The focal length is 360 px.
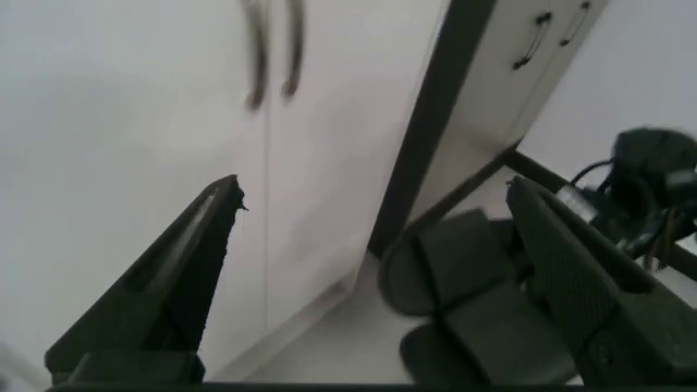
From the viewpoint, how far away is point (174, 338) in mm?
81

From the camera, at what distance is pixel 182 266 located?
0.086 metres

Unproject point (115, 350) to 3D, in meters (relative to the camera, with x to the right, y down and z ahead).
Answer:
(-0.042, 0.027, 0.065)

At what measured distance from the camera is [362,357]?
0.717m

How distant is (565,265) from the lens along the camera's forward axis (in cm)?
9.2

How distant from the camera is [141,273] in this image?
8.3cm

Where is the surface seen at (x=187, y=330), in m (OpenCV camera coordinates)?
(-0.039, 0.032, 0.088)

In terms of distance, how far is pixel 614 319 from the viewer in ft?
0.246

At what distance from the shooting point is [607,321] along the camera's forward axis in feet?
0.254

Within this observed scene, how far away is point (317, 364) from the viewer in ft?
2.261

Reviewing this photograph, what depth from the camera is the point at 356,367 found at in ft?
2.302

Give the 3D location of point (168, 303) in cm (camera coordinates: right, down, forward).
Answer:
(-3.9, 2.3, 7.8)
